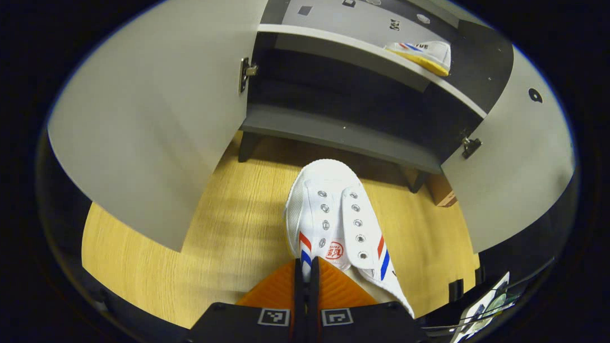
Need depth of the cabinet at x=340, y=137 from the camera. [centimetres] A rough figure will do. About 29 centimetres
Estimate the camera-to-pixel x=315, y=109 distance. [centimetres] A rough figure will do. About 33 centimetres
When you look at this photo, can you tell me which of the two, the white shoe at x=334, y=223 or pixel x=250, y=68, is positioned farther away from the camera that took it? Pixel x=250, y=68
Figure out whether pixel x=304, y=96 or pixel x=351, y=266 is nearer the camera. Pixel x=351, y=266
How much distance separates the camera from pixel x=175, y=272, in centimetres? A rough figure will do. About 19 centimetres
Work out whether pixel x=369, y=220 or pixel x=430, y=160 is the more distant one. Pixel x=430, y=160
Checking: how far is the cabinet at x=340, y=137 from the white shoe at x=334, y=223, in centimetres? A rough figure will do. About 19 centimetres
